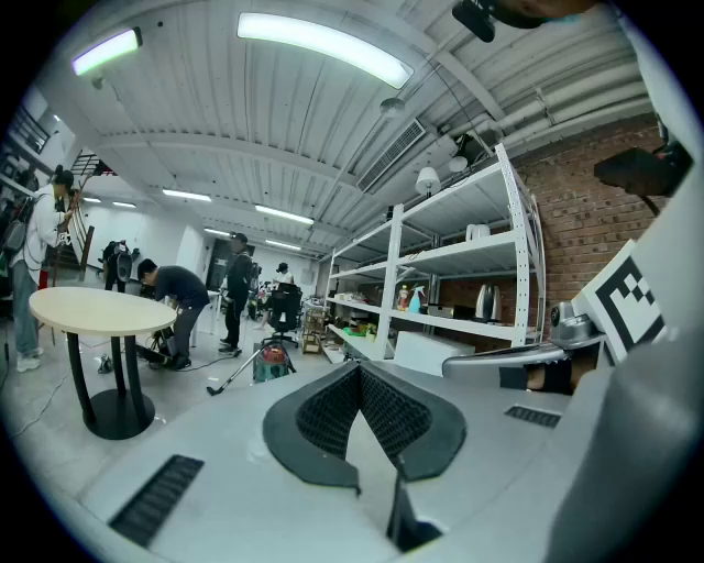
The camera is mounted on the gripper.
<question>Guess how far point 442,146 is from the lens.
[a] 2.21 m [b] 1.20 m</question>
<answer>b</answer>
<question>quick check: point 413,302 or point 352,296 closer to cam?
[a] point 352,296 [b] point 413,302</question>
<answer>b</answer>
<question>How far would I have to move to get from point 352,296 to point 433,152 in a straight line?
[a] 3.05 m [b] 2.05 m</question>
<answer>b</answer>
